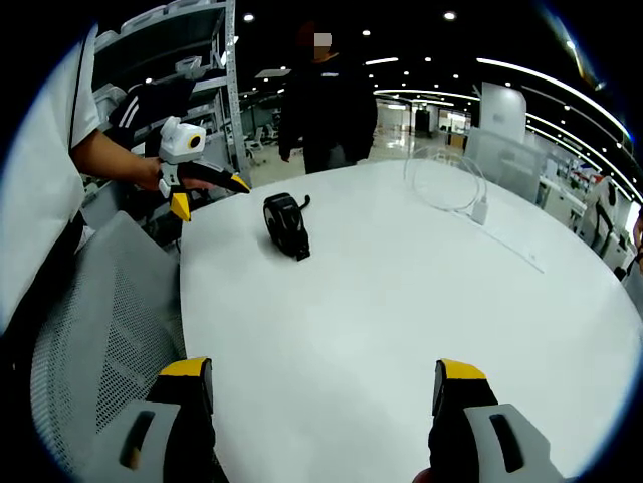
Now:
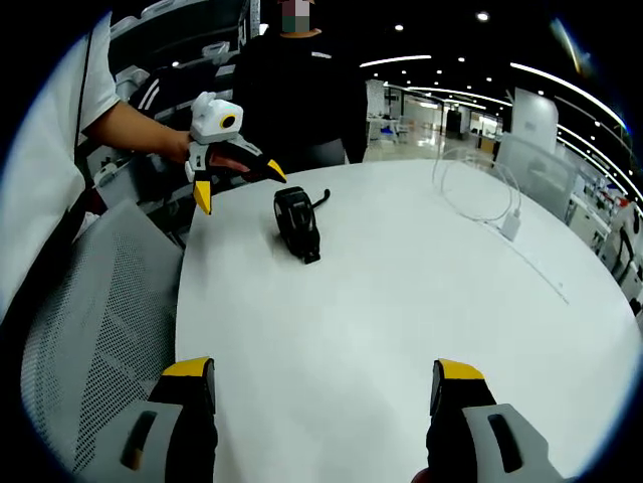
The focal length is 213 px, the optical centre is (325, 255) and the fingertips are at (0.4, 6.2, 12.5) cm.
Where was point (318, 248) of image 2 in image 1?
[308, 245]
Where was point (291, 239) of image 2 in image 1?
[283, 240]
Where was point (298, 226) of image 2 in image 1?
[289, 227]
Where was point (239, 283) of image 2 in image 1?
[234, 285]
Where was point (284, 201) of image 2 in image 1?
[275, 206]
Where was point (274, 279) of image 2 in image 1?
[267, 278]
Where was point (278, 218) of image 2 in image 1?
[269, 222]
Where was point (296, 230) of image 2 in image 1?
[288, 231]
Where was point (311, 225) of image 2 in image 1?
[300, 226]
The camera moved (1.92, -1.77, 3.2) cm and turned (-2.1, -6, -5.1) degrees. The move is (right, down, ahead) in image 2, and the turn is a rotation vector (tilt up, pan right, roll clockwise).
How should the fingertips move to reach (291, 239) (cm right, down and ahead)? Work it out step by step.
Same point in image 1: (283, 240)
Lens distortion: small
Without the rotation = (283, 240) rotated by (2.1, 6, 5.1) degrees = (307, 230)
Shift in x = 307 − 291 = 16 px
Pixels from centre = 307 − 325 = -18 px
Depth = (focal length × move right − pixels from centre × move ahead) ÷ shift = (213 × 1.92 − (-18) × 3.2) ÷ 16 = (408.96 − (-57.6)) ÷ 16 = 466.56 ÷ 16 = 29.2 cm
Right of the camera = (x − centre x) × depth ÷ focal length = (291 − 325) × 29.2 ÷ 213 = -4.7 cm
Down from the camera = (y − centre y) × depth ÷ focal length = (239 − 255) × 29.2 ÷ 213 = -2.2 cm
Offset = (right, down, depth) − fingertips = (-4.7, -2.2, 29.2) − (0.4, 6.2, 12.5) = (-5.1, -8.4, 16.7) cm
Between the fingers? no
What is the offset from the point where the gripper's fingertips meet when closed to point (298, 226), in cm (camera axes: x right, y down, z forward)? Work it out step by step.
Same point in image 1: (289, 227)
Lens distortion: small
Without the rotation = (289, 227) rotated by (2.1, 6, 5.1) degrees = (314, 217)
Shift in x = 314 − 298 = 16 px
Pixels from centre = 314 − 325 = -11 px
Depth = (focal length × move right − pixels from centre × move ahead) ÷ shift = (213 × 1.92 − (-11) × 3.2) ÷ 16 = (408.96 − (-35.2)) ÷ 16 = 444.16 ÷ 16 = 27.8 cm
Right of the camera = (x − centre x) × depth ÷ focal length = (298 − 325) × 27.8 ÷ 213 = -3.5 cm
Down from the camera = (y − centre y) × depth ÷ focal length = (226 − 255) × 27.8 ÷ 213 = -3.8 cm
Offset = (right, down, depth) − fingertips = (-3.5, -3.8, 27.8) − (0.4, 6.2, 12.5) = (-3.9, -10.0, 15.3) cm
Between the fingers? no
